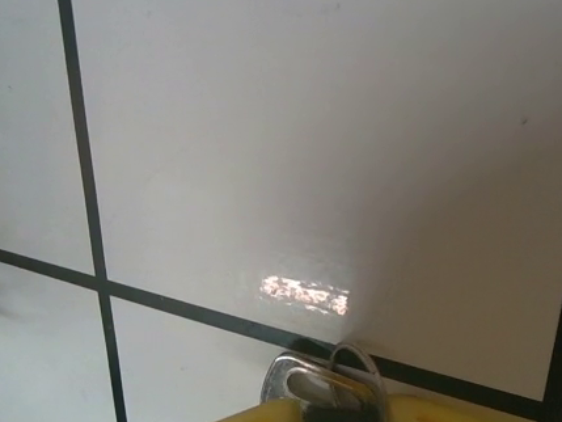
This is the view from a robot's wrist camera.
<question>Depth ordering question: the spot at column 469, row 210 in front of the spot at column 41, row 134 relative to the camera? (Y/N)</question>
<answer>Y</answer>
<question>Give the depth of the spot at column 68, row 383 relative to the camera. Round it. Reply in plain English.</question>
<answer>It's roughly 6 in from the lens.</answer>
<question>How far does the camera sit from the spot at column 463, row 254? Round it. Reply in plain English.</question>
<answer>Looks like 3 in.</answer>
